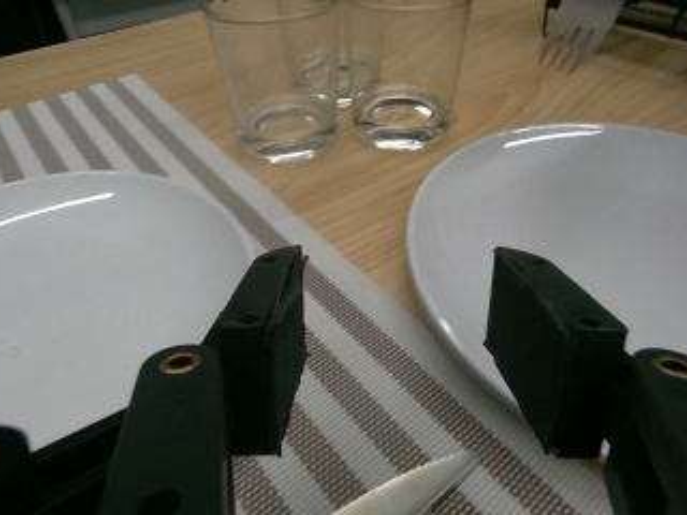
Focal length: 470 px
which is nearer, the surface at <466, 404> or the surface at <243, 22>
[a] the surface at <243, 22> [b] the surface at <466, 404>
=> [b]
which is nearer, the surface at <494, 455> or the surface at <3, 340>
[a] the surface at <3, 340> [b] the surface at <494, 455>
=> [b]
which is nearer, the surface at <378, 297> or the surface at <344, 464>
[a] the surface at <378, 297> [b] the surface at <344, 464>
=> [b]
